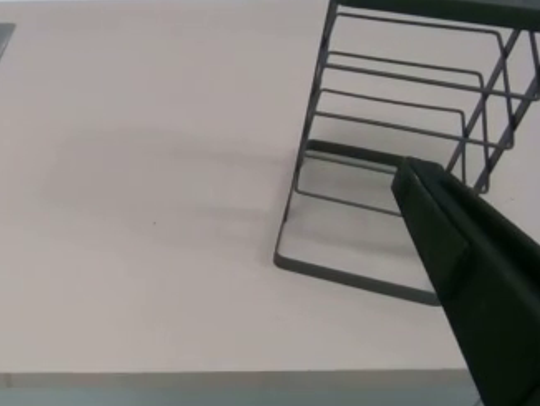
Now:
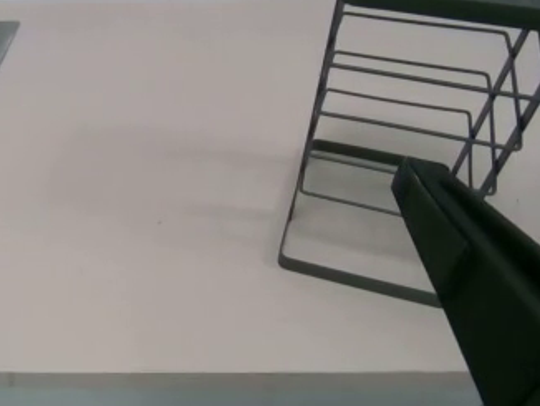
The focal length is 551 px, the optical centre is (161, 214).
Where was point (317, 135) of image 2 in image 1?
[312, 135]
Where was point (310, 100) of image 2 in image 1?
[304, 100]
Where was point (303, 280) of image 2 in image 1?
[301, 280]
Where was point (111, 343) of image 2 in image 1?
[108, 343]
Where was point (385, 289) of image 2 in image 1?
[379, 287]
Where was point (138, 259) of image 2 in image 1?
[134, 259]
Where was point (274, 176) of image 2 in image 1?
[269, 176]
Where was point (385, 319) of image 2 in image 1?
[380, 317]
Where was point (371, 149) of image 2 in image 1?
[366, 149]
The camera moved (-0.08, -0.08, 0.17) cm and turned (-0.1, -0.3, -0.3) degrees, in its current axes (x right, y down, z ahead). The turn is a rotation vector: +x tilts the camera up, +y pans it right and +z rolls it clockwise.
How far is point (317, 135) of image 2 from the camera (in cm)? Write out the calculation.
Same point in image 1: (312, 135)
Lens distortion: small
Without the rotation = (312, 135) rotated by (0.1, 0.3, 0.3) degrees = (316, 135)
Parallax in x = 316 - 317 = -1 px, too small to triangulate
Depth by eye ≈ 49.3 cm
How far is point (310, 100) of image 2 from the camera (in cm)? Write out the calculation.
Same point in image 1: (304, 100)
Lens distortion: small
Without the rotation = (304, 100) rotated by (0.1, 0.3, 0.3) degrees = (308, 100)
Parallax in x = 308 - 310 = -2 px, too small to triangulate
Depth by eye ≈ 53.4 cm
